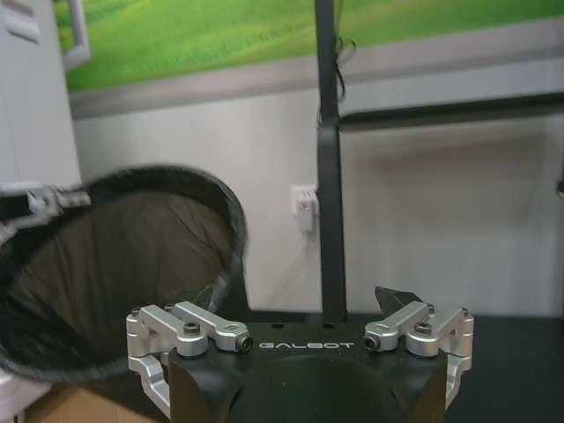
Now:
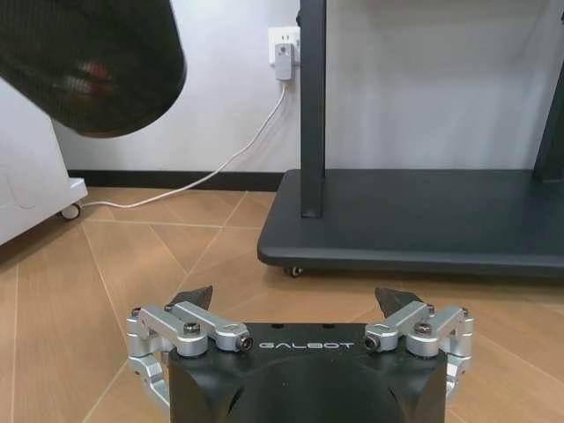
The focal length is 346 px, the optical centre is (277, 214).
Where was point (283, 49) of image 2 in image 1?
[304, 206]
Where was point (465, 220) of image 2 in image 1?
[496, 392]
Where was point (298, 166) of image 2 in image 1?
[320, 308]
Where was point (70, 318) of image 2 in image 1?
out of view
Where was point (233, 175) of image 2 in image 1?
[258, 314]
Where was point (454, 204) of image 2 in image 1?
[481, 368]
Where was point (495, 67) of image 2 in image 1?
[504, 221]
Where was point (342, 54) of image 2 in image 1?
[358, 208]
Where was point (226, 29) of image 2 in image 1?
[254, 187]
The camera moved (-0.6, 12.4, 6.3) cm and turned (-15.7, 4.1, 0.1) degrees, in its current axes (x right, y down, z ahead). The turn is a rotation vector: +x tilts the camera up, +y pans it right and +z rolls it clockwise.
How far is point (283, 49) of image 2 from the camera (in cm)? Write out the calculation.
Same point in image 1: (304, 206)
Lens distortion: small
With the camera's turn undone = (304, 206) rotated by (15.7, -4.1, -0.1) degrees = (280, 108)
Shift in y = 108 - 49 = 59 px
Pixels from centre = 108 - 214 = -106 px
Depth = (focal length * move down - pixels from centre * move ahead) / shift = (346 * 12.4 - (-106) * 6.3) / 59 = (4290.4 - (-667.8)) / 59 = 4958.2 / 59 = 84.0 cm
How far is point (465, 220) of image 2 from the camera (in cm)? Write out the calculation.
Same point in image 1: (496, 392)
Lens distortion: small
With the camera's turn undone = (496, 392) rotated by (15.7, -4.1, -0.1) degrees = (445, 280)
Shift in y = 280 - 220 = 60 px
Pixels from centre = 280 - 214 = 66 px
Depth = (focal length * move down - pixels from centre * move ahead) / shift = (346 * 12.4 - 66 * 6.3) / 60 = (4290.4 - 415.8) / 60 = 3874.6 / 60 = 64.6 cm
